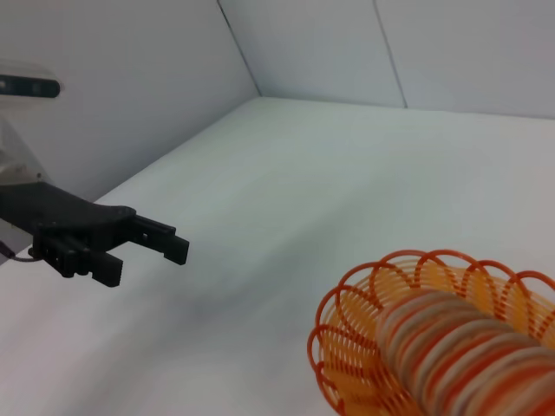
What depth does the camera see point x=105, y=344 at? 19.9 inches
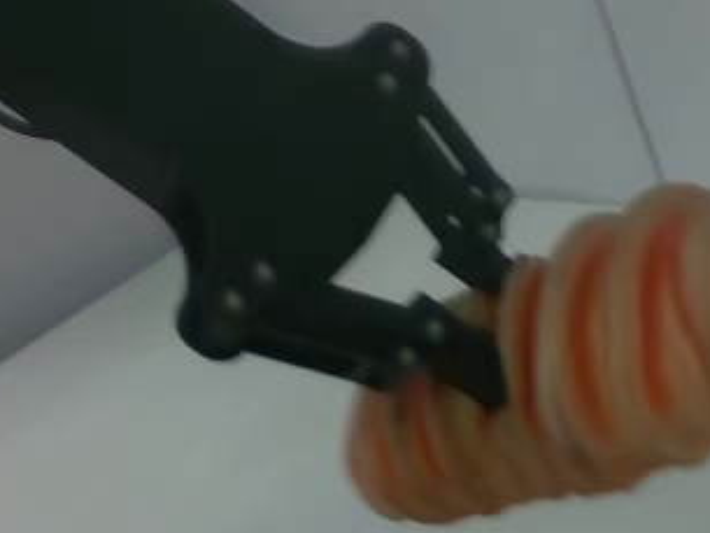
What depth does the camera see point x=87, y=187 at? 39.0 inches
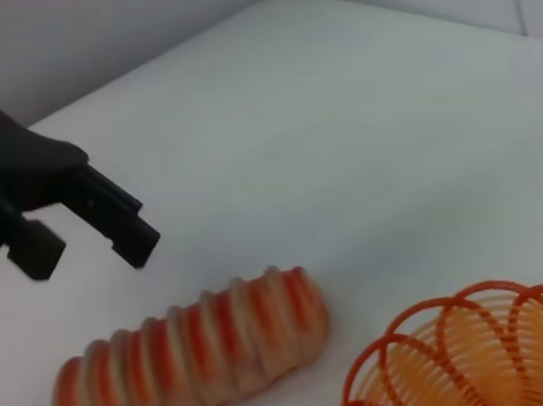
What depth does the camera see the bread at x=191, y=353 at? 16.3 inches
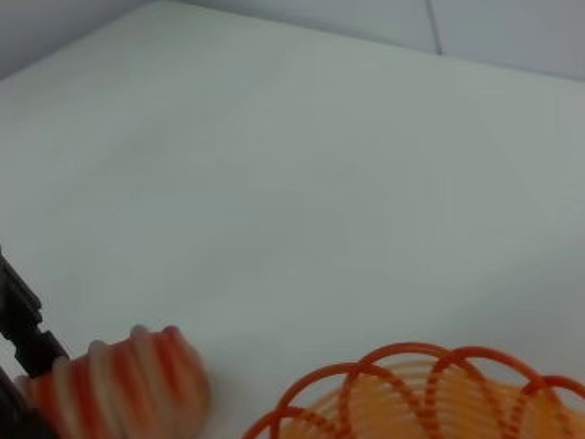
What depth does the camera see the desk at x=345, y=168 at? 22.5 inches
